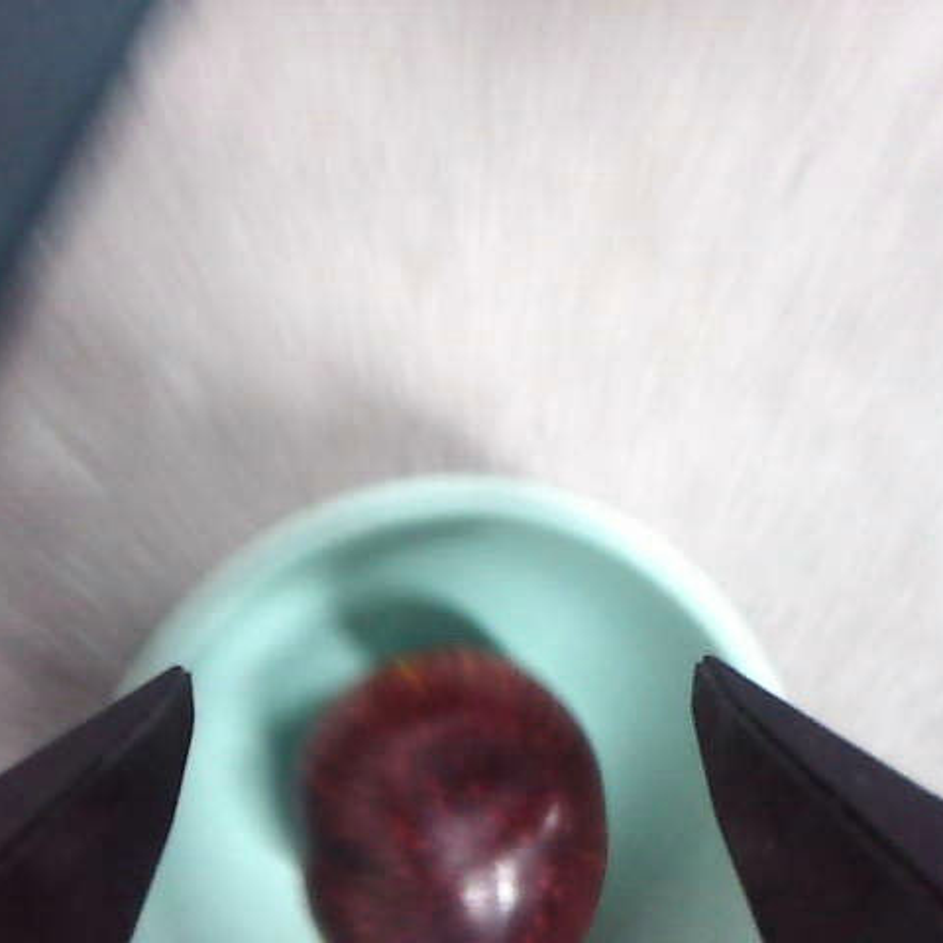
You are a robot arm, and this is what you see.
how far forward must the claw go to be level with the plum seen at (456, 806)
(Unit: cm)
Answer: 1.5 centimetres
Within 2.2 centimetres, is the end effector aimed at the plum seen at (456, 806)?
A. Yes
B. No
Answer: B.
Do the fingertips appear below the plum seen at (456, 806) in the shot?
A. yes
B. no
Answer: B.
